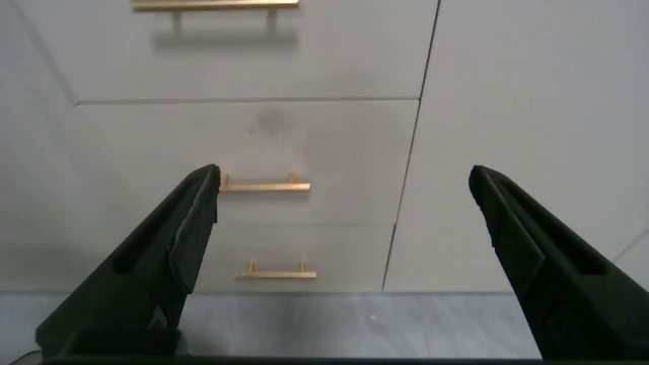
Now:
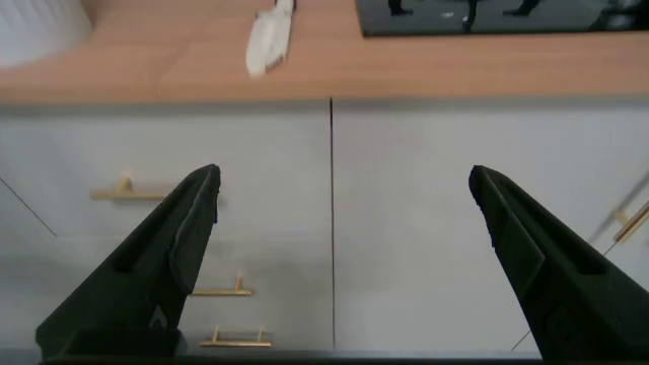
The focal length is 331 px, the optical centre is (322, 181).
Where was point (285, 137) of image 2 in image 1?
out of view
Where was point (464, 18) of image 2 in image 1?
out of view
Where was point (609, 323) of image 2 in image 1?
on the gripper
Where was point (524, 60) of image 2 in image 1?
out of view
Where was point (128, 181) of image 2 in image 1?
out of view
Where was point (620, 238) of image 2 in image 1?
out of view
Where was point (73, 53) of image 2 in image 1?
out of view
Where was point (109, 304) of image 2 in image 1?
on the gripper
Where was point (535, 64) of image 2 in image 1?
out of view
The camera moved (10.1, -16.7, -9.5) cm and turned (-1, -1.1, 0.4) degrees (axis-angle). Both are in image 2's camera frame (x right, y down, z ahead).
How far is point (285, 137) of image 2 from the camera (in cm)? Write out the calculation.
In image 1: out of view, so can't triangulate
Depth by eye ≈ 31.3 cm
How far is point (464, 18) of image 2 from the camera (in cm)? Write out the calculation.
In image 1: out of view, so can't triangulate
Depth by eye ≈ 34.5 cm
